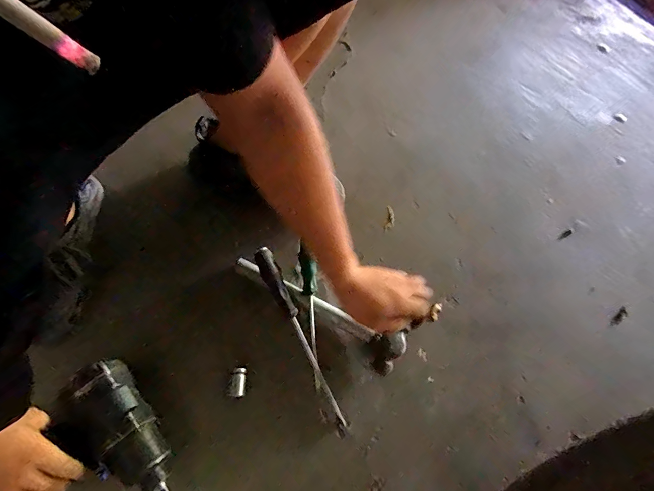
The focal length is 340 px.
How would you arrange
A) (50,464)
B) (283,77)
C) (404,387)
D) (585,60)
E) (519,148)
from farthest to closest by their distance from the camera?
1. (585,60)
2. (519,148)
3. (404,387)
4. (50,464)
5. (283,77)

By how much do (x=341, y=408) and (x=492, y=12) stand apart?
100.8 cm

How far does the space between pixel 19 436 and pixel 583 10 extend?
4.675ft

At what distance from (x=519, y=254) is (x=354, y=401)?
405 millimetres

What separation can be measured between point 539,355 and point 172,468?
1.903ft

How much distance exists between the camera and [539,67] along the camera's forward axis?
82.8 centimetres

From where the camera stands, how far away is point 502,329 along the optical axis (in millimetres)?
586

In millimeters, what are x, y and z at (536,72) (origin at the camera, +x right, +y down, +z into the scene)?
(498, -413, 821)

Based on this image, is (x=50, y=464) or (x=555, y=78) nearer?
(x=50, y=464)

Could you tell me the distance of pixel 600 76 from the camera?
2.653 ft

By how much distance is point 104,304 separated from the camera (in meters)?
0.53

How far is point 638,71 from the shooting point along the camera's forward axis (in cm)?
82.9

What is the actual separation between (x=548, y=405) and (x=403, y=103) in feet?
2.12

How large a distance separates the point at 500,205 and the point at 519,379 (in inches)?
12.67

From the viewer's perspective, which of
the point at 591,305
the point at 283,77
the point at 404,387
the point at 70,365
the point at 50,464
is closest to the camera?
the point at 283,77

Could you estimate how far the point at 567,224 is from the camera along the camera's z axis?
668mm

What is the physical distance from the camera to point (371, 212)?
0.66 m

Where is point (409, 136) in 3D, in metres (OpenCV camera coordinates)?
(0.176, -0.233, 0.737)

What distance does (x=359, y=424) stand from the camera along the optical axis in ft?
1.71

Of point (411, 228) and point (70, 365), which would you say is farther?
point (411, 228)

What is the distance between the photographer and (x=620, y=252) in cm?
65.7

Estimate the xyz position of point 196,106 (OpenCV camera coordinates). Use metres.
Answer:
(-0.206, -0.219, 0.544)

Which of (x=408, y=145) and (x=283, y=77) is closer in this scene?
(x=283, y=77)
